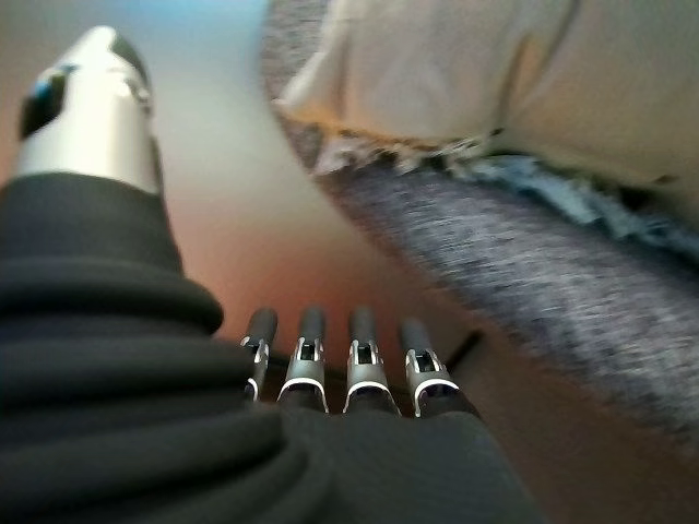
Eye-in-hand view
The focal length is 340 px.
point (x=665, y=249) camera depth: 20.0 centimeters
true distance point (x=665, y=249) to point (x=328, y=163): 20.4 centimeters
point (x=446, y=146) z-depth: 20.6 centimeters
